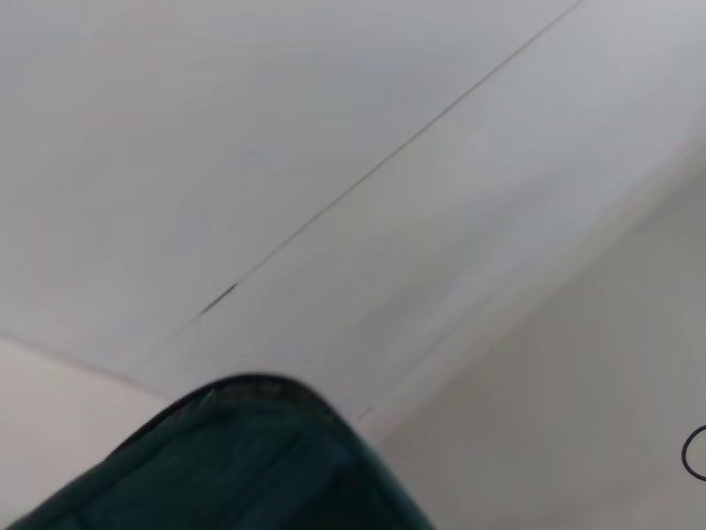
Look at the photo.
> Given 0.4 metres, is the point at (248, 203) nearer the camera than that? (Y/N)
N
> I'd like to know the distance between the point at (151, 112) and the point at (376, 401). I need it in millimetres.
It comes to 997 millimetres.
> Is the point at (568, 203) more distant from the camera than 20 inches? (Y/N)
Y
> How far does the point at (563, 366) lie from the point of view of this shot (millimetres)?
Approximately 1653 millimetres.
